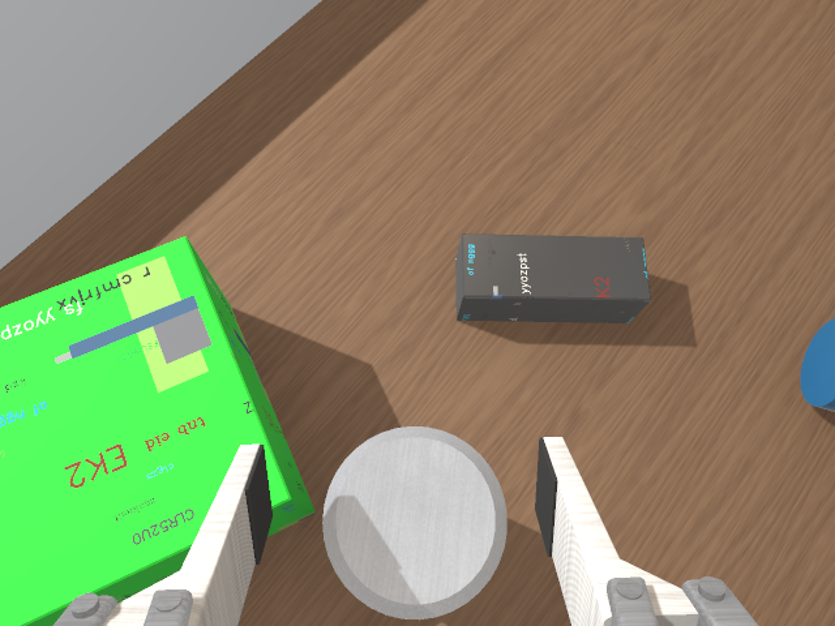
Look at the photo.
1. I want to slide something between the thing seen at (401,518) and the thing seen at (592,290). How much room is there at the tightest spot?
Around 0.083 m.
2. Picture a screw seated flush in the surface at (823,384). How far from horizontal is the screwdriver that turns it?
Around 0°.
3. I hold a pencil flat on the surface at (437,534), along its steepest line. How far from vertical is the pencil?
Around 90°.
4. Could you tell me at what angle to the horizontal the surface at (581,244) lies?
Around 1°.
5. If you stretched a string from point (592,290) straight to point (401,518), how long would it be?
Around 0.176 m.
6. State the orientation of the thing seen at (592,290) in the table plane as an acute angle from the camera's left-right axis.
Around 0°.
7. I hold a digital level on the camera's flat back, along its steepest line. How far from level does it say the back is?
Around 20°.
